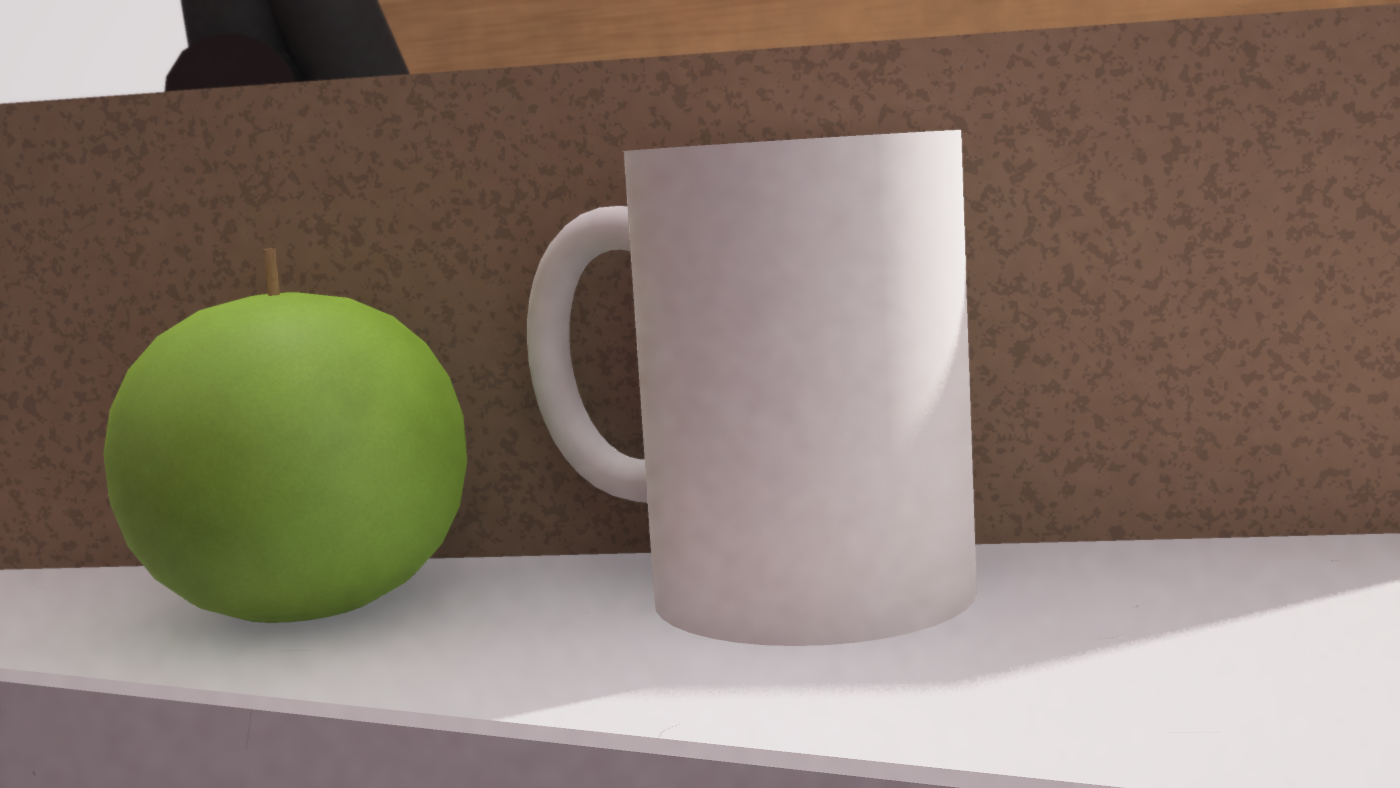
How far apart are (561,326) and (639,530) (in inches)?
2.24

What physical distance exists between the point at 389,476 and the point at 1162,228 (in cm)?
18.2

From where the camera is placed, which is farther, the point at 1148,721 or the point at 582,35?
the point at 582,35

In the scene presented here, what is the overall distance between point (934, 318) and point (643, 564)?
0.348 feet

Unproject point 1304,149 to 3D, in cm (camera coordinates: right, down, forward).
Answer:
(13.6, -5.5, 34.2)

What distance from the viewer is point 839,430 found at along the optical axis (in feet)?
0.959

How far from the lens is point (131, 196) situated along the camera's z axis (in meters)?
0.380

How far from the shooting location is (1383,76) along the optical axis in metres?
0.337

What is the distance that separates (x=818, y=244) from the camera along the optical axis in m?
0.287

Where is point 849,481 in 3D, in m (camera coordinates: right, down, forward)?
(0.029, 0.017, 0.294)

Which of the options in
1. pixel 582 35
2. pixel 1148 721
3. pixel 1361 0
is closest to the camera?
pixel 1148 721

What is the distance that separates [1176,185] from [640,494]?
141 millimetres

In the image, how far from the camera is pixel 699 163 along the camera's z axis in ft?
0.952

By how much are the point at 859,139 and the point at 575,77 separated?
10.0 centimetres

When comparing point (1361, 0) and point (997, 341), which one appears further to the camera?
point (1361, 0)

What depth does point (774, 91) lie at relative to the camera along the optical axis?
0.355 m

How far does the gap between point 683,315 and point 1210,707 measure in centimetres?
12.0

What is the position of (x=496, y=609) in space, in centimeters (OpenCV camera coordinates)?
(-4.5, 4.8, 33.7)

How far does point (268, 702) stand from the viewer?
0.946 ft

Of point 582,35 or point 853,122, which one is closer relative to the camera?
point 853,122

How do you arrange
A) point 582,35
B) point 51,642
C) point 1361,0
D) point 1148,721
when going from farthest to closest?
1. point 582,35
2. point 1361,0
3. point 51,642
4. point 1148,721

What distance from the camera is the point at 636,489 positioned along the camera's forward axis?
1.139ft

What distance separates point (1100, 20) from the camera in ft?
3.036
